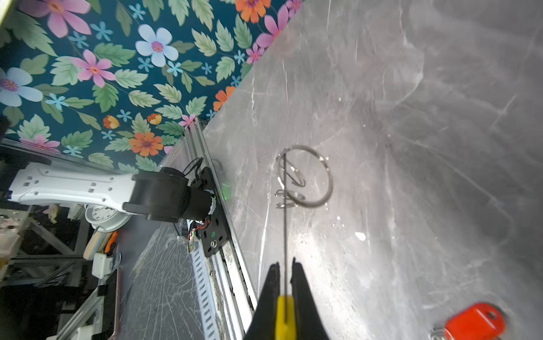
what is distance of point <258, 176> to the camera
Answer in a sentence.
The z-distance from the camera to point <258, 176> is 0.388 m.
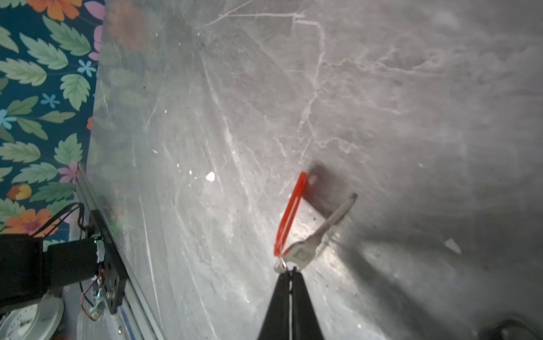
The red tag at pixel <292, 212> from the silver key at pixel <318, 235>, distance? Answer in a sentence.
The distance from the red tag at pixel <292, 212> to the silver key at pixel <318, 235> is 0.021 m.
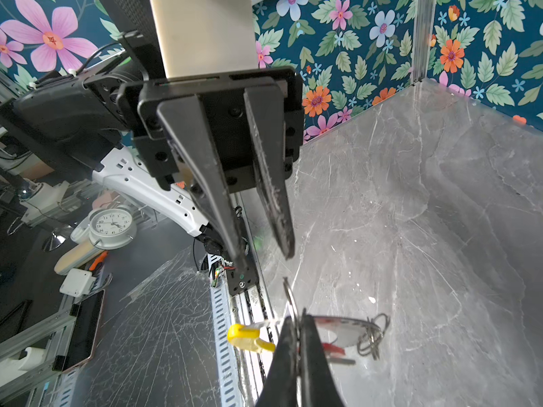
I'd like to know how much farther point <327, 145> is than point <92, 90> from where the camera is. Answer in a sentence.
With point <92, 90> set to zero depth, point <327, 145> sits at 0.461 m.
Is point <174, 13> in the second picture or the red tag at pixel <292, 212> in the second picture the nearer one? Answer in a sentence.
When point <174, 13> in the second picture and the red tag at pixel <292, 212> in the second picture are compared by distance to the camera, the closer is the red tag at pixel <292, 212> in the second picture.
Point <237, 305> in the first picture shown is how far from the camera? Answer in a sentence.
The camera sees point <237, 305> in the first picture shown at a depth of 0.320 m.
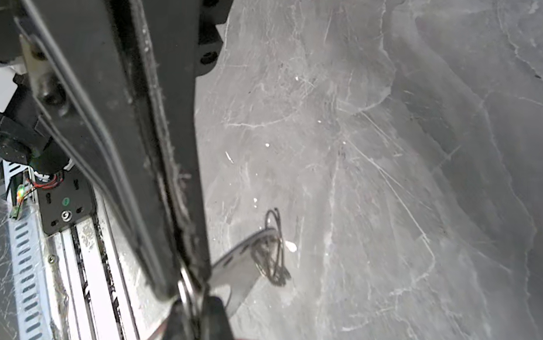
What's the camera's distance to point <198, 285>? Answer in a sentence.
Point <198, 285> is at a depth of 0.094 m.
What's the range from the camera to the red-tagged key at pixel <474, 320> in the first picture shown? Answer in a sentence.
The camera's distance to the red-tagged key at pixel <474, 320> in the first picture shown comes out to 0.175 m.
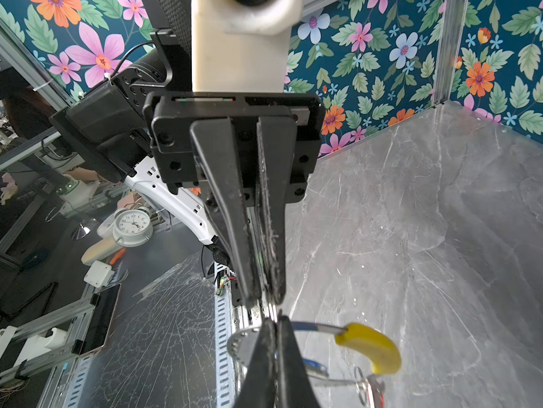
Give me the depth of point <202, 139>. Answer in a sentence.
The distance between the lens and point <202, 139> is 0.109 m.
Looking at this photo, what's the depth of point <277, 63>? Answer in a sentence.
The distance between the lens and point <277, 63> is 0.115 m.
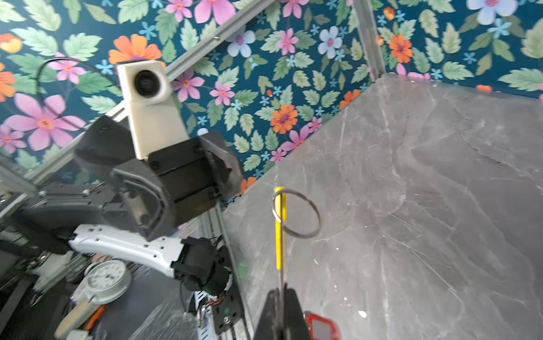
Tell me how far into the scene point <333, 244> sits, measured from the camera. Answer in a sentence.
From the viewpoint of this photo, point <333, 244> is 0.485 m away.
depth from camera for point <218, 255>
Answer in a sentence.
From the look of it, point <218, 255> is 0.630 m from the camera.
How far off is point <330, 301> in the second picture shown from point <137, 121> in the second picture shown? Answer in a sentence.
Taking depth into account, point <137, 121> in the second picture shown and point <330, 301> in the second picture shown are 0.335 m apart.
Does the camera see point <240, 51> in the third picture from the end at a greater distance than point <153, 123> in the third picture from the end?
yes
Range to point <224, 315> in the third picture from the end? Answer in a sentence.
Looking through the camera, point <224, 315> in the third picture from the end is about 0.089 m away.
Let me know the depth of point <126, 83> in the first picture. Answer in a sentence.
The depth at point <126, 83> in the first picture is 0.493 m.
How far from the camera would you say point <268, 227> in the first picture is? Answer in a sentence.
Seen from the camera, point <268, 227> in the first picture lies at a depth of 0.336 m.
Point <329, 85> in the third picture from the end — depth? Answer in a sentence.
Point <329, 85> in the third picture from the end appears at a camera distance of 0.550 m.
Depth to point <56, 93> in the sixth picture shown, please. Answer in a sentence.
The estimated depth of point <56, 93> in the sixth picture shown from the camera is 0.571 m.
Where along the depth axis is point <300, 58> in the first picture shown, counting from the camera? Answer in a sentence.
Looking through the camera, point <300, 58> in the first picture shown is about 0.433 m away.
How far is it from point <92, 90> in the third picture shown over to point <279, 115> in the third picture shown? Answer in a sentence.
As the crow flies, point <92, 90> in the third picture shown to point <279, 115> in the third picture shown is 0.225 m.
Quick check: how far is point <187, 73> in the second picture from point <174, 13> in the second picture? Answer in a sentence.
From point <187, 73> in the second picture to point <174, 13> in the second picture it is 0.084 m.
